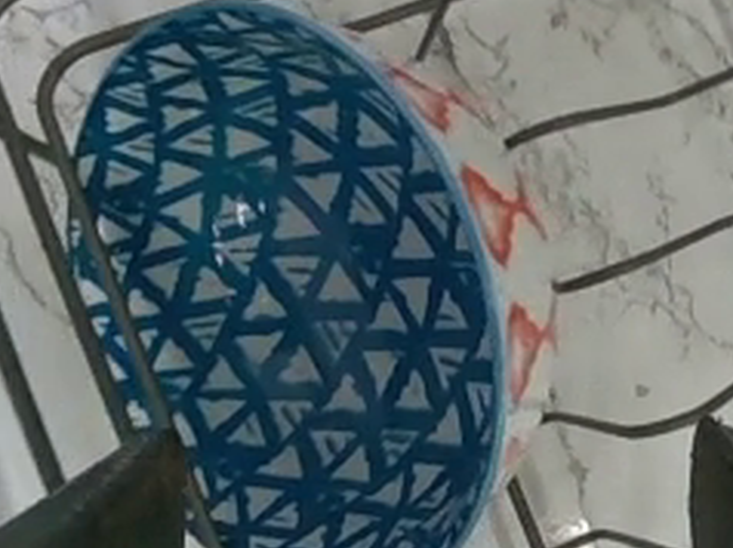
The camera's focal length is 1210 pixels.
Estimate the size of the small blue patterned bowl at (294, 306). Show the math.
Real size: about 11.2 cm
Edges: (163, 17), (464, 540)
Size in the image = sqrt((464 - 163)^2 + (540 - 17)^2) = 603 px
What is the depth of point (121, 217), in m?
0.264
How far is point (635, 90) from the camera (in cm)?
32.4
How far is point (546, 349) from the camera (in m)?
0.212
